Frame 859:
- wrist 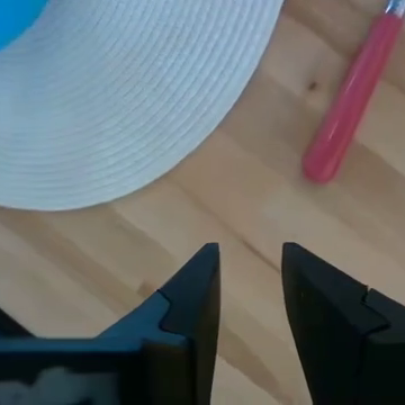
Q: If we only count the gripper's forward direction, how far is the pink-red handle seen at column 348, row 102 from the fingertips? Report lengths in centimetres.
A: 11
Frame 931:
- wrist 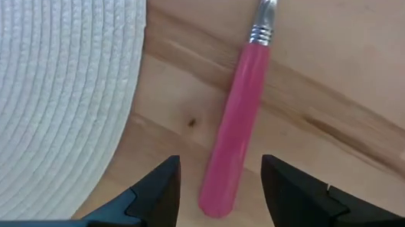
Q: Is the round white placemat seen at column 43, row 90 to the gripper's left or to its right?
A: left
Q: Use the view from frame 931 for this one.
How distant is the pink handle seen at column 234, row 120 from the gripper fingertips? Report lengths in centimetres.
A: 3
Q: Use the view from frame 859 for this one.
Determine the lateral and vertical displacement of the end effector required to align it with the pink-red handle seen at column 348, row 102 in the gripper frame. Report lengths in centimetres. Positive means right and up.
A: [+6, +4]
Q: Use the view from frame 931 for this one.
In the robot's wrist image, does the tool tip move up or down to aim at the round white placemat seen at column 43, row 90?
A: up
